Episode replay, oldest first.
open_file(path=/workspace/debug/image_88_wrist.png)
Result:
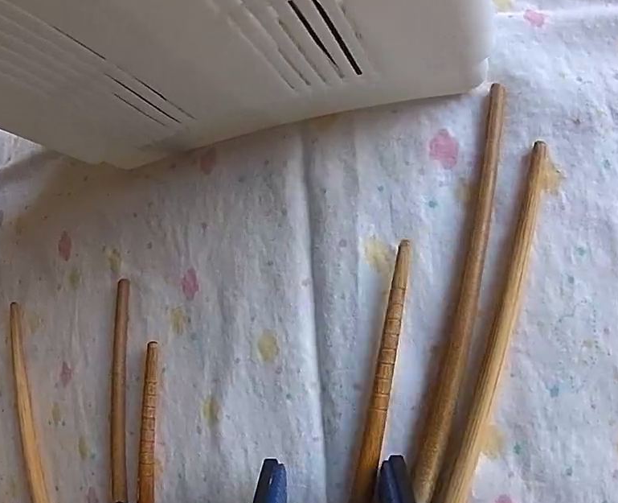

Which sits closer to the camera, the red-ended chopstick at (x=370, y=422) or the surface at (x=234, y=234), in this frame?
red-ended chopstick at (x=370, y=422)
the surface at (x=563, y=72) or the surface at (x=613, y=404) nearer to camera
surface at (x=613, y=404)
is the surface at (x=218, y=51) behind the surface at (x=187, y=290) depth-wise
no
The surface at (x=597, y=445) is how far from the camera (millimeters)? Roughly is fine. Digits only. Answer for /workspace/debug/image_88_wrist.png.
102
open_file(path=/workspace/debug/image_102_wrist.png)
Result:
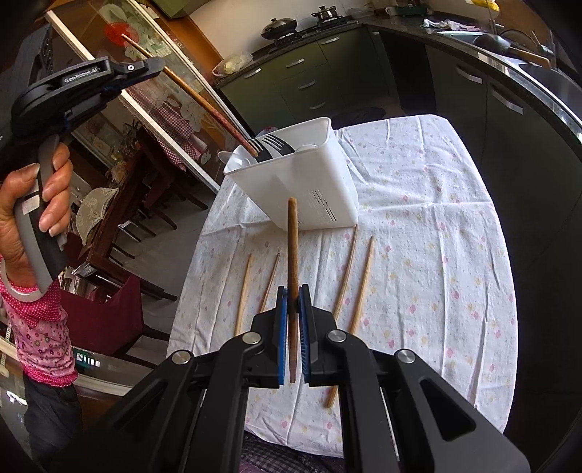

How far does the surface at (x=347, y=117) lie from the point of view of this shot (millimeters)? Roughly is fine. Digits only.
1702
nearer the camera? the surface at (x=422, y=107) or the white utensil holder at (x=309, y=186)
white utensil holder at (x=309, y=186)
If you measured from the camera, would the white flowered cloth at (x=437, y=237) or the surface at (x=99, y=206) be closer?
white flowered cloth at (x=437, y=237)
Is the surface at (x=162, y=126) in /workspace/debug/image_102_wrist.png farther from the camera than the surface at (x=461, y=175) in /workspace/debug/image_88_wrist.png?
yes
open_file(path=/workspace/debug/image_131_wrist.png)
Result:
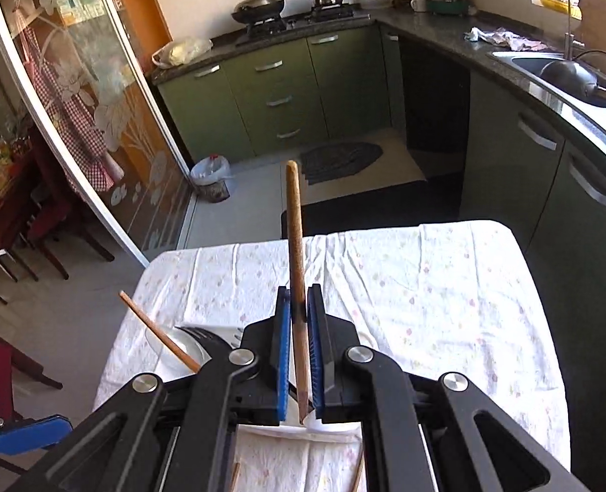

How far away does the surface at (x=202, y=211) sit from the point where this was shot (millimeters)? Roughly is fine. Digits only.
1799
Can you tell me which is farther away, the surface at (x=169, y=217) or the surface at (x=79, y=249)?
surface at (x=79, y=249)
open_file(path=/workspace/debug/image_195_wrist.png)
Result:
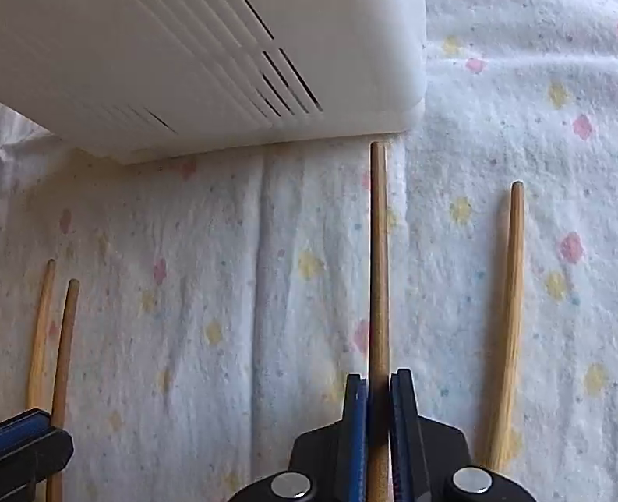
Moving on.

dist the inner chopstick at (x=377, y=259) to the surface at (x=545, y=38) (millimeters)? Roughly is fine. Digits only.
102
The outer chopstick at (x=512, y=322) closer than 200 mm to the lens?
yes
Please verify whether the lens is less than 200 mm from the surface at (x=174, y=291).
yes
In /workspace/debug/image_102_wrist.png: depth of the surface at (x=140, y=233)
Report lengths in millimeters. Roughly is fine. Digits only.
2580
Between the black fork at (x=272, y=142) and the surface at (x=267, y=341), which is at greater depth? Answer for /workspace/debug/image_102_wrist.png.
black fork at (x=272, y=142)
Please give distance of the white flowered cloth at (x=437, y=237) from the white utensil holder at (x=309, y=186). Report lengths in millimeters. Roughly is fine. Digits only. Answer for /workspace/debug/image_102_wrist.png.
188
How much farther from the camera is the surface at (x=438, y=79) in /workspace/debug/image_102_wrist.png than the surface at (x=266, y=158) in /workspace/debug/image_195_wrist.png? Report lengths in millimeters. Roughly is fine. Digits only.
421
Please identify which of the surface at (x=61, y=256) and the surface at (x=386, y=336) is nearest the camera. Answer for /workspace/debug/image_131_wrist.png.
surface at (x=386, y=336)
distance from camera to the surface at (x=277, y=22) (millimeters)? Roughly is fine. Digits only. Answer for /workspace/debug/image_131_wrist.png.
1436
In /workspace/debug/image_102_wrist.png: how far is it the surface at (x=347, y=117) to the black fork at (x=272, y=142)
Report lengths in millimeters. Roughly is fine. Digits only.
1790
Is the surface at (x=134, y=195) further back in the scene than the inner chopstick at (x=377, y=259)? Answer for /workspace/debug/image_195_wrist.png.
yes
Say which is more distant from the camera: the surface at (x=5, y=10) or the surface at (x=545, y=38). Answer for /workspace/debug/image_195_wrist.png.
surface at (x=545, y=38)
